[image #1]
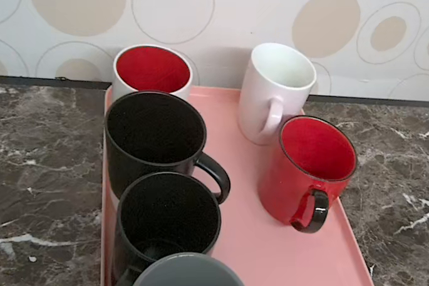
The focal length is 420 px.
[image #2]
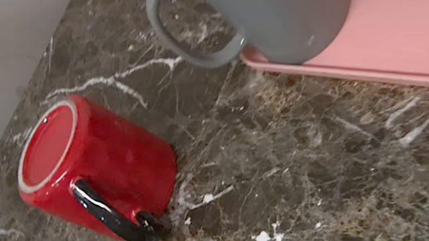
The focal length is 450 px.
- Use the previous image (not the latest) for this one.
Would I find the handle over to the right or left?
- right
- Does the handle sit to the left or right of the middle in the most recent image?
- left
